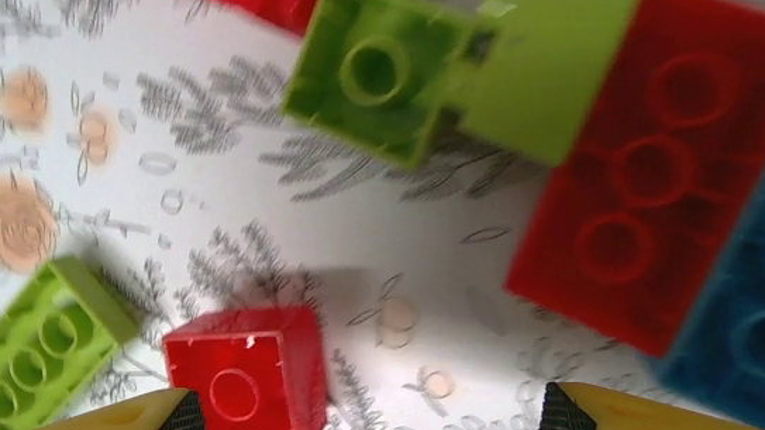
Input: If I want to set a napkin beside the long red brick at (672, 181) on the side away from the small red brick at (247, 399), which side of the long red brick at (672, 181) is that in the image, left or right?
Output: right
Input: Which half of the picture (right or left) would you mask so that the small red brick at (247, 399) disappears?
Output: left
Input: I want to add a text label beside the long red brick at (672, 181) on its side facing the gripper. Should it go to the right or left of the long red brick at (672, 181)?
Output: left
